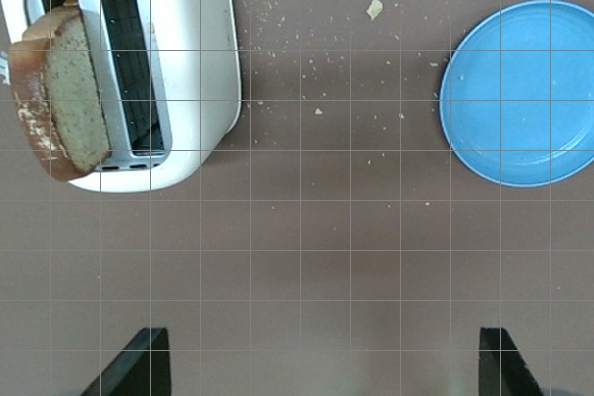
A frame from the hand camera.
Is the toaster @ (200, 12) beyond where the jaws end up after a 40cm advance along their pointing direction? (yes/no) No.
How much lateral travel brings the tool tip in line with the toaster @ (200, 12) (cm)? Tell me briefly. That's 11.6cm left.
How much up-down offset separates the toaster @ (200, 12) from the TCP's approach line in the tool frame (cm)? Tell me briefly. A correction of 14.0cm up.
